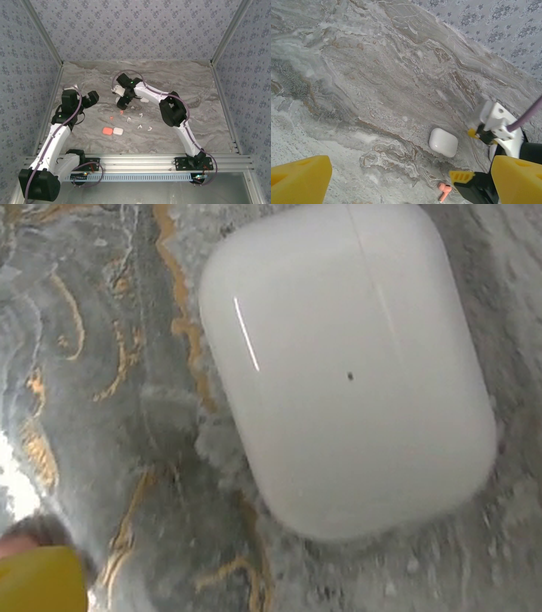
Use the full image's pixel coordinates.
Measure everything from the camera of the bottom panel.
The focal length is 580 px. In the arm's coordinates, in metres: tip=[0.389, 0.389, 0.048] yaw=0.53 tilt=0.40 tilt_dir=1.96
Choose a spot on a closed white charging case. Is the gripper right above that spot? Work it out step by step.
Closed white charging case: pixel (345, 363)
Going straight down, the gripper lands at: (347, 548)
Gap right in the picture ≈ 0.000 m
Gap up in the picture ≈ 0.034 m
Picture right, in the arm's axes = (cos(yaw), sin(yaw)) = (cos(0.53), sin(0.53)) = (0.863, 0.506)
Picture up, in the arm's axes = (-sin(yaw), cos(yaw)) = (-0.506, 0.863)
Move = gap right × picture right + gap up × picture up = 0.000 × (0.863, 0.506) + 0.034 × (-0.506, 0.863) = (-0.017, 0.029) m
Goal = tip + move = (0.389, 0.389) + (-0.017, 0.029) = (0.372, 0.418) m
Length of the move = √((-0.017)² + 0.029²) = 0.034 m
Lined up (within 0.02 m)? 0.034 ≥ 0.02, so no
